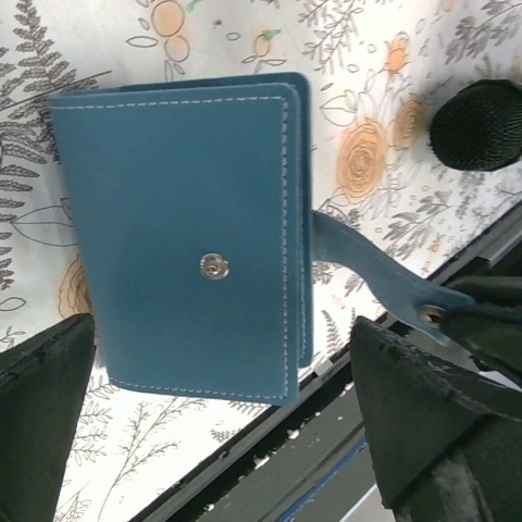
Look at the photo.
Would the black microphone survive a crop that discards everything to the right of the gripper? no
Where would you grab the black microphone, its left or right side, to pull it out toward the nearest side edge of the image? right
